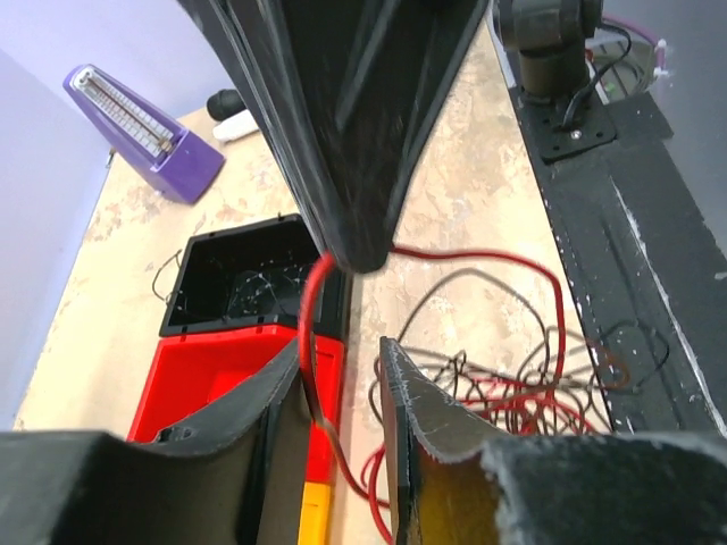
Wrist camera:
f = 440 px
### How far off is pixel (660, 215) from whoever took this picture?
370 mm

### Work out how far pixel (621, 119) is from the camera's viewpoint.
430 mm

### Which is nearer to us in this shot, pixel (128, 226) or pixel (528, 250)?
pixel (528, 250)

### Checking: how far is pixel (361, 164) from my camera right now?
109 mm

### How much distance separates the camera from pixel (336, 366)?
396 mm

### Tell me the distance between the camera and pixel (400, 120).
114 mm

### I need the actual distance from pixel (621, 119) to pixel (528, 250), not the on-screen one.
165 mm

